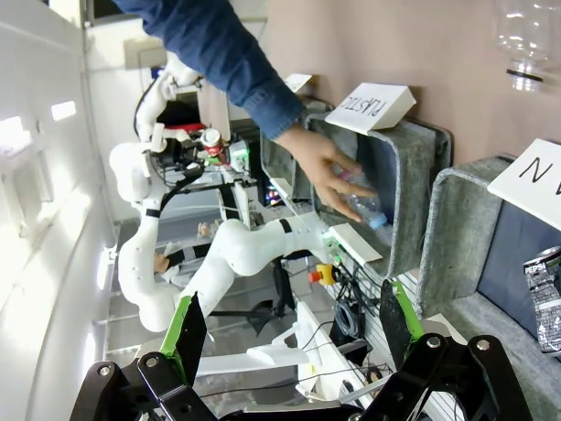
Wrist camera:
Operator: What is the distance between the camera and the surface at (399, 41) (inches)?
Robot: approximately 18 in
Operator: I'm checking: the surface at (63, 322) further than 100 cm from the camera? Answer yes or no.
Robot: yes
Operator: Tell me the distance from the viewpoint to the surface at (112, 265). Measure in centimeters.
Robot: approximately 452 cm
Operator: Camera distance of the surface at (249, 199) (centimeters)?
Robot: approximately 234 cm
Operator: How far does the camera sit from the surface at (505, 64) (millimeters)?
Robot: approximately 297 mm
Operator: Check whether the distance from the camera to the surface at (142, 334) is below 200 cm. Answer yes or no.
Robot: no
